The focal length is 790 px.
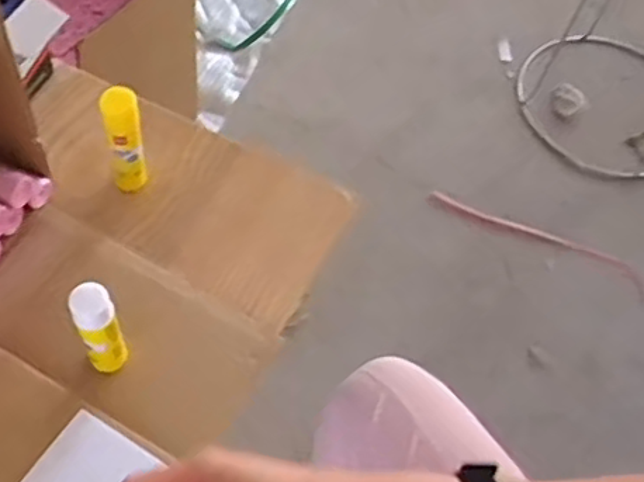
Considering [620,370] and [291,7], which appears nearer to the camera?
[620,370]

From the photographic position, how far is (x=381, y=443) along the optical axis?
661 mm

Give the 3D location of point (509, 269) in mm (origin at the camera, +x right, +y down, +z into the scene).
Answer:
(308, 47, 1320)

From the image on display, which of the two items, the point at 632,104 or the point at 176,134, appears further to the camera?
the point at 632,104

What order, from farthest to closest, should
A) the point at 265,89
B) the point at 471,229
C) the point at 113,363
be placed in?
the point at 265,89, the point at 471,229, the point at 113,363

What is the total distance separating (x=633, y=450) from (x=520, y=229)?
0.40 meters

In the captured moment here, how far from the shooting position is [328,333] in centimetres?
114.0

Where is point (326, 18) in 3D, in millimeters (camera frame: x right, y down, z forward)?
(9, -451, 1617)

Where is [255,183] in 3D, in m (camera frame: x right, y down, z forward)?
(-0.065, -0.056, 0.764)

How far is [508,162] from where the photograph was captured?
4.998 feet

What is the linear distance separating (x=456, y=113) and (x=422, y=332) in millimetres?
539

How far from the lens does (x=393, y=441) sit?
2.150 ft

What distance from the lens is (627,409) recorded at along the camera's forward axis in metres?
1.20

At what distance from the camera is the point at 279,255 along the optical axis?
71.1 centimetres

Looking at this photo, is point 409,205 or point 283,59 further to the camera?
point 283,59

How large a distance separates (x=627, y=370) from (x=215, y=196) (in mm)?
781

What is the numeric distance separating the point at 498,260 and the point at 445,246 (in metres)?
0.10

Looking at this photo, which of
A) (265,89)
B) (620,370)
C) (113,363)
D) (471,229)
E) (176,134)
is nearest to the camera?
(113,363)

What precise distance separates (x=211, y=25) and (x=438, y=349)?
2.715ft

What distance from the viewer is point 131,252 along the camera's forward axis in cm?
70.9

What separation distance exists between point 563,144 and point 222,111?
0.63 metres

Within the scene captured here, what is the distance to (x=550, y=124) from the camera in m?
1.51

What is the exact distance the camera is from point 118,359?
24.61 inches
